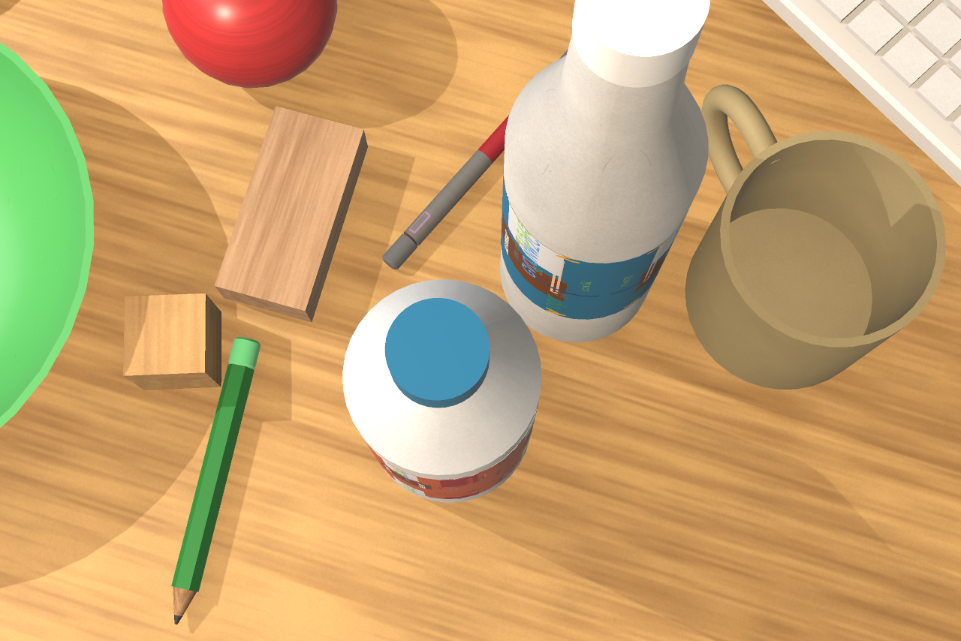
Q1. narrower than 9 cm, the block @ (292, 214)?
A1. yes

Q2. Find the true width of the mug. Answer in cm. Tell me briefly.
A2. roughly 7.9 cm

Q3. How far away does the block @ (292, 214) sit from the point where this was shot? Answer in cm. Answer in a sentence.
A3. The camera is 50.3 cm from the block @ (292, 214).

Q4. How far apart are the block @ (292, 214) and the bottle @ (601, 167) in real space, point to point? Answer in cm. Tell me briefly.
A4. Straight line: 18.7 cm.

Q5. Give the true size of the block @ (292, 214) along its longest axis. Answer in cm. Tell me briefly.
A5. Around 7.8 cm long.

